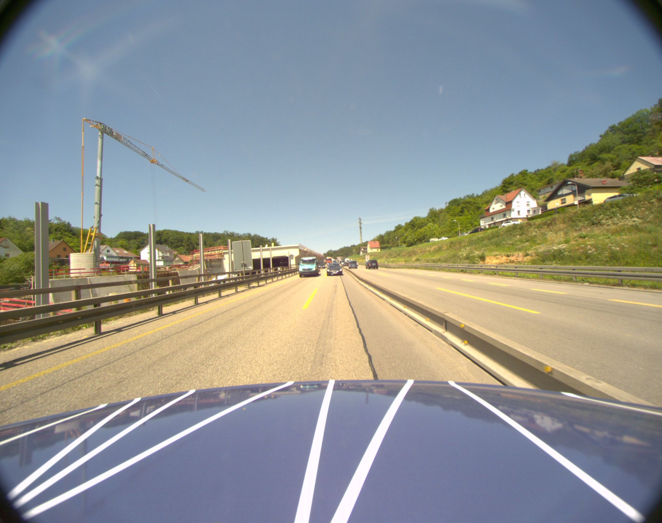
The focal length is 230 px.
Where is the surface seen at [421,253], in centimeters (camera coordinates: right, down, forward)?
(2840, -343, 7392)

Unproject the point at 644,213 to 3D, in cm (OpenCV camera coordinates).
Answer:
(3280, -531, 2444)

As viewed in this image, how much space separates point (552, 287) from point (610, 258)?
6.53 m

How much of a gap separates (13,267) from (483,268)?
73349 mm

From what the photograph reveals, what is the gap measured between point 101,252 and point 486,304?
57877mm

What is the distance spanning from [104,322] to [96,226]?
52.1m

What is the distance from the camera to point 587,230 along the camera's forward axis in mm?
28177

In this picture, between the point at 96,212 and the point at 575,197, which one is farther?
the point at 575,197

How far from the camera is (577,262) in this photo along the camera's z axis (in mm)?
16352

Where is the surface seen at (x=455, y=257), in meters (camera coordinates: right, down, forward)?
(17.36, -1.01, 32.71)

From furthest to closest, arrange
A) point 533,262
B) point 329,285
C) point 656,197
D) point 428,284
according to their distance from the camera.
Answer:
point 656,197
point 533,262
point 329,285
point 428,284

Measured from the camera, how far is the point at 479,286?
1362 centimetres

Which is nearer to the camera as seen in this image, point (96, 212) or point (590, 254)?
point (590, 254)

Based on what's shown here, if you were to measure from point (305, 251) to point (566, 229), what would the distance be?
176 ft

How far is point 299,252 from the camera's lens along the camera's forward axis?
58469mm

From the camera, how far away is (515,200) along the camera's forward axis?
69.9 metres

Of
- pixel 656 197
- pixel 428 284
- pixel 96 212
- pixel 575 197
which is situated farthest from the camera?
pixel 575 197

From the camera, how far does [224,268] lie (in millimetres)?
58718

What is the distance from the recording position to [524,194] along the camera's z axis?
70.4 metres

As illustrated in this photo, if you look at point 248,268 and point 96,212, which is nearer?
point 248,268

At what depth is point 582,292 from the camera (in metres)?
10.1

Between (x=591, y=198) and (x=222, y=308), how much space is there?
248 ft

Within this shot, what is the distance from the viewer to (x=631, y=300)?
8218 millimetres
